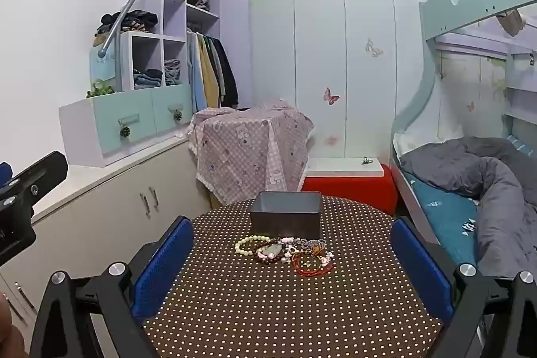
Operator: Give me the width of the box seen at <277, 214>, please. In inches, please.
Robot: ~5.5 in
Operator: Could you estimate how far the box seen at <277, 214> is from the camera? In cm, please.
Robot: ~47.9 cm
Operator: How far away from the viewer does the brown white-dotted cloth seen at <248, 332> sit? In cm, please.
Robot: ~27.0 cm
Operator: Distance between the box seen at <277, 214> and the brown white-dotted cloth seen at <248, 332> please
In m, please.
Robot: ~0.246 m
